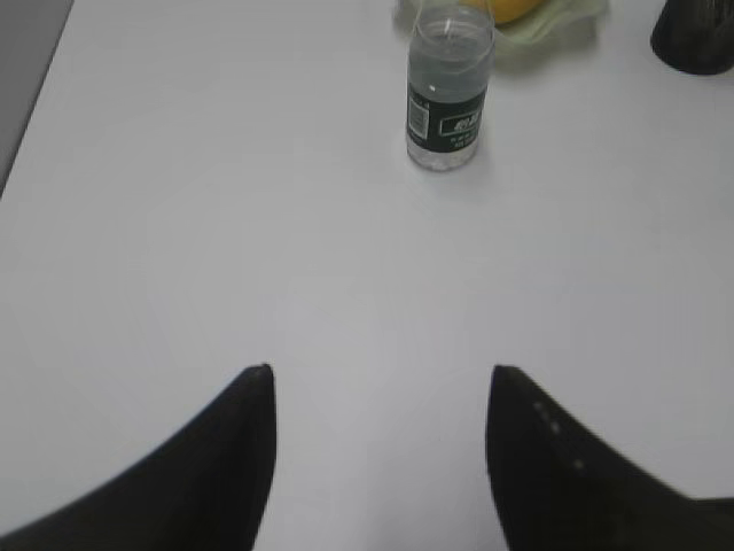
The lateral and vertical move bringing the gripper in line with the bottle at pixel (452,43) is five centimetres right and seven centimetres up.
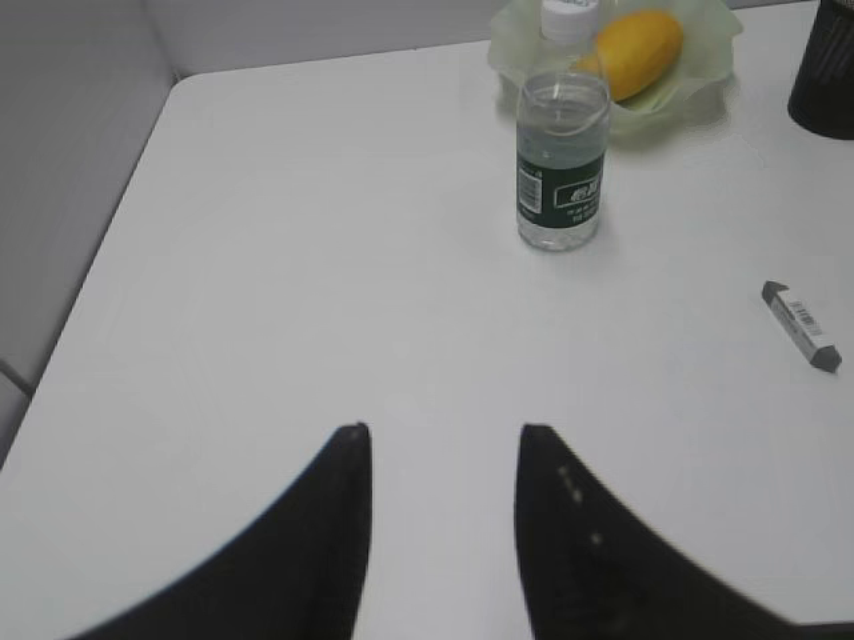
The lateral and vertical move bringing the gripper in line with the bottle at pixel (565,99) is eight centimetres right and four centimetres up.
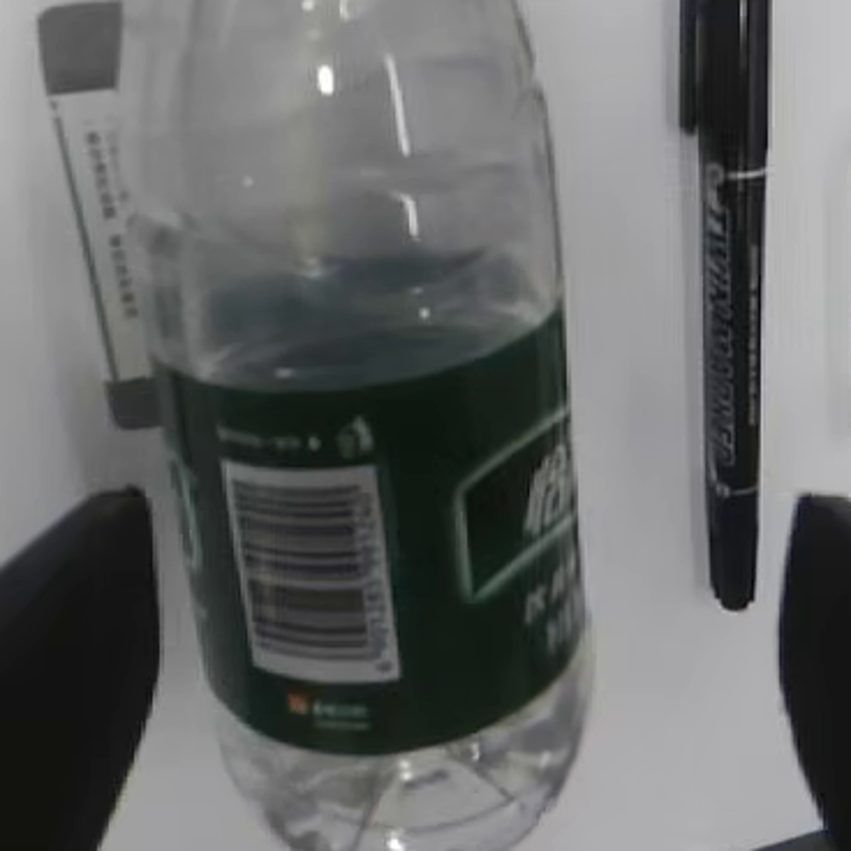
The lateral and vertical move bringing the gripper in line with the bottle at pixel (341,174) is two centimetres left and four centimetres up.
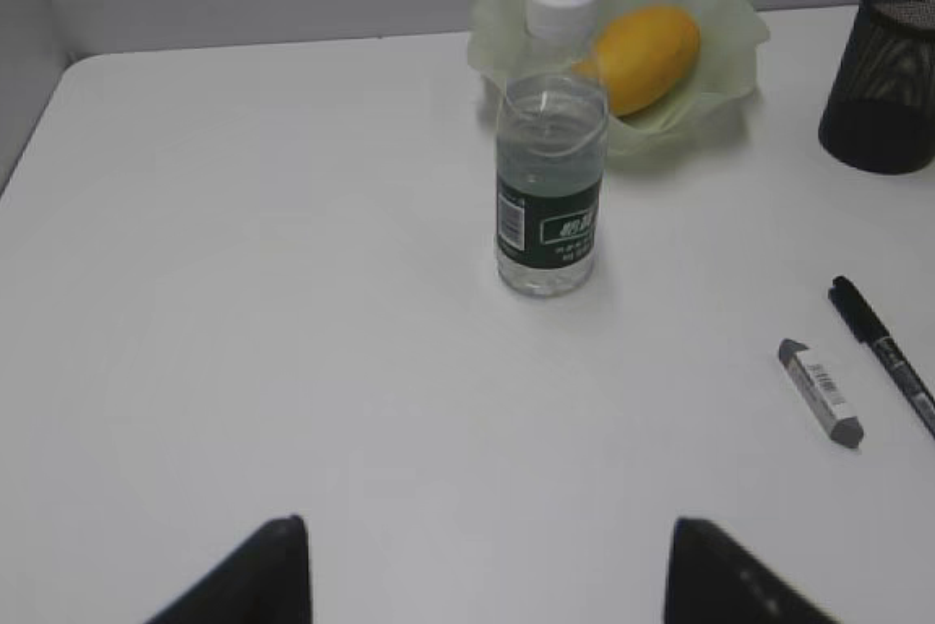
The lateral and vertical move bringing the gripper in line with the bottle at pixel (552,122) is four centimetres right and four centimetres up.
